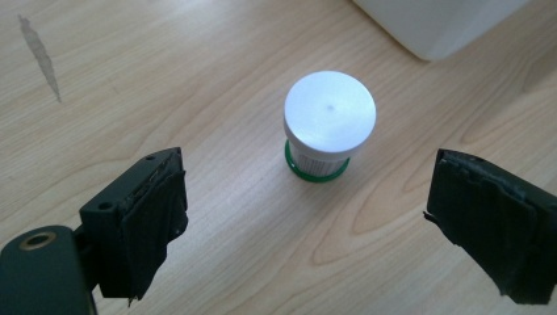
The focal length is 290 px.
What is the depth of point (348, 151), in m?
0.12
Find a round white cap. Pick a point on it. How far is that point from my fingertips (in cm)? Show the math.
Where the fingertips would meet: pixel (302, 176), depth ≈ 11.4 cm
Round white cap: pixel (330, 104), depth ≈ 12.6 cm
Ahead = object depth - fingertip depth = 12.6 - 11.4 = 1.2 cm
Right of the fingertips ≈ 1.3 cm
Down from the fingertips ≈ -3.1 cm
Distance = sqrt(ahead^2 + right^2 + down^2) = sqrt(1.2^2 + 1.3^2 + (-3.1)^2) = 3.6 cm
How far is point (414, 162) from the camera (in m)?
0.17
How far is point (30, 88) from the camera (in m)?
0.20
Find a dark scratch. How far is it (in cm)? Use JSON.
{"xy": [36, 45], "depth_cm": 20.9}
